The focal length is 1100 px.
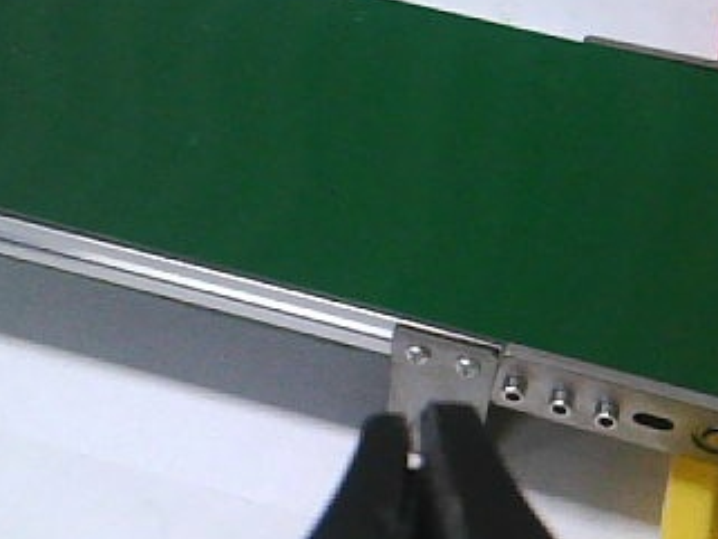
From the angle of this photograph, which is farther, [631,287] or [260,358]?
[260,358]

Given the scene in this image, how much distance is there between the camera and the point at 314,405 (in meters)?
0.40

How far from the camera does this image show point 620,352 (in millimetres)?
328

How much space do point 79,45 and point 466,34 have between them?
14.5cm

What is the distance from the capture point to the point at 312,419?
0.39 m

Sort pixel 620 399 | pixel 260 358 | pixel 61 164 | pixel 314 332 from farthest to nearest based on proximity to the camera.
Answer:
1. pixel 260 358
2. pixel 61 164
3. pixel 314 332
4. pixel 620 399

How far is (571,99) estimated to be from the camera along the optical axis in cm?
39.7

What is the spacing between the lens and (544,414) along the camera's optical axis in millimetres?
335

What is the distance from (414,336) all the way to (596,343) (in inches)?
2.15

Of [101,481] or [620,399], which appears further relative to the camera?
[101,481]

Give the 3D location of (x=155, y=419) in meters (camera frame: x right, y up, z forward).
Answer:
(-0.071, -0.052, 0.393)

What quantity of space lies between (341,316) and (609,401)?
0.09 meters

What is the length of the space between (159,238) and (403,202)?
79 millimetres

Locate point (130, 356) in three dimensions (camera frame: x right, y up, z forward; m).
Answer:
(-0.083, -0.031, 0.409)

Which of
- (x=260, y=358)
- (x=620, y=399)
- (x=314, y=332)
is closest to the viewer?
(x=620, y=399)

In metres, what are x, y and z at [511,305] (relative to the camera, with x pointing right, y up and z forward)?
(0.047, -0.011, 0.338)

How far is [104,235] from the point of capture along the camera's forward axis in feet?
1.16

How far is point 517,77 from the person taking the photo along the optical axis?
404mm

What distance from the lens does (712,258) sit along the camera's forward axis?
1.152 feet

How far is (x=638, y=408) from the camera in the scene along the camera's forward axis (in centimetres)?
32.4

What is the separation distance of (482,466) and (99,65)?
13.15 inches

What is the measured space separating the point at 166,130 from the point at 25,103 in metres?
0.05

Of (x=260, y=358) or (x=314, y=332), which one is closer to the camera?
(x=314, y=332)
